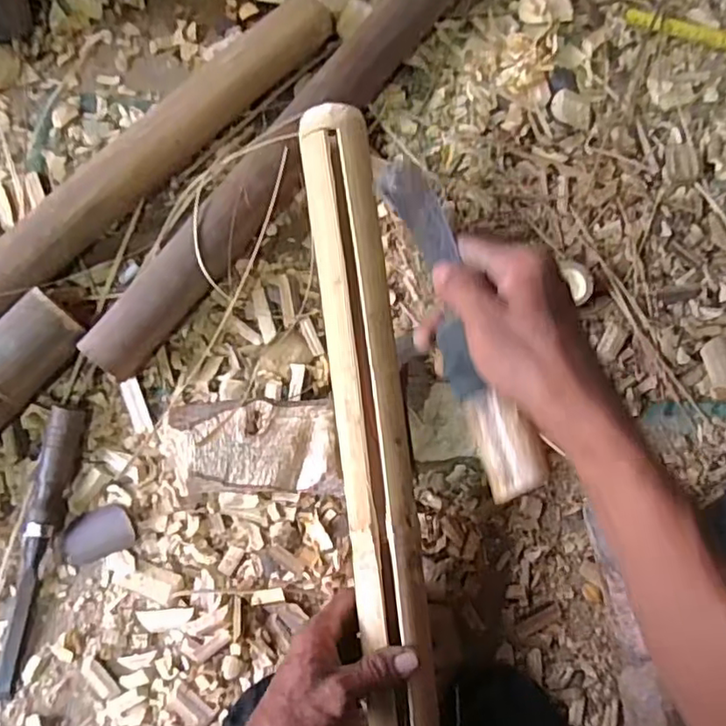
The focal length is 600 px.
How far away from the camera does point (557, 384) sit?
307 mm

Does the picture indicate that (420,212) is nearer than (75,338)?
Yes

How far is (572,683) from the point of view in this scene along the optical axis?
501mm

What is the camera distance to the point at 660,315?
0.59 metres

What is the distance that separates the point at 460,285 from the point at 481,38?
0.41 meters

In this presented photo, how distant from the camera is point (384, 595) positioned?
17.37 inches

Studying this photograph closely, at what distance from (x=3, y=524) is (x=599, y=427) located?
0.49 meters

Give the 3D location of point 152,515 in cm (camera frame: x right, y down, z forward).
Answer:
(-18.1, 13.3, 52.3)

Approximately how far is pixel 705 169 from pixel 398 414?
1.404 feet

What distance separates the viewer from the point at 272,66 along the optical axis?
0.60 metres

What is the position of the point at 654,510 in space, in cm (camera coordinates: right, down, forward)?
(15.1, 7.7, 29.8)

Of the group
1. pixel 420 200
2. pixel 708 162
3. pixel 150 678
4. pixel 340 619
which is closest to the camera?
pixel 420 200

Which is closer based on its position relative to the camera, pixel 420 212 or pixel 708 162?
pixel 420 212

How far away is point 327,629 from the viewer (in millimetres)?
438

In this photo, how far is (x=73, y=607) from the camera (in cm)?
50.7

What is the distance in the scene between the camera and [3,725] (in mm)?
481

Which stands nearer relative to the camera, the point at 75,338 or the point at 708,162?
the point at 75,338

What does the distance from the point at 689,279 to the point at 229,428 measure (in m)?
0.47

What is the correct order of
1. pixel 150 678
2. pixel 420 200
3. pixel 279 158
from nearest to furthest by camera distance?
pixel 420 200, pixel 150 678, pixel 279 158

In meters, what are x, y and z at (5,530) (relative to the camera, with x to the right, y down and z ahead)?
(-0.300, 0.143, 0.519)

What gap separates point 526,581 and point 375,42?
1.668 ft

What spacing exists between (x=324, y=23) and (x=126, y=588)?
1.774ft

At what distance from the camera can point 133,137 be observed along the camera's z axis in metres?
0.55
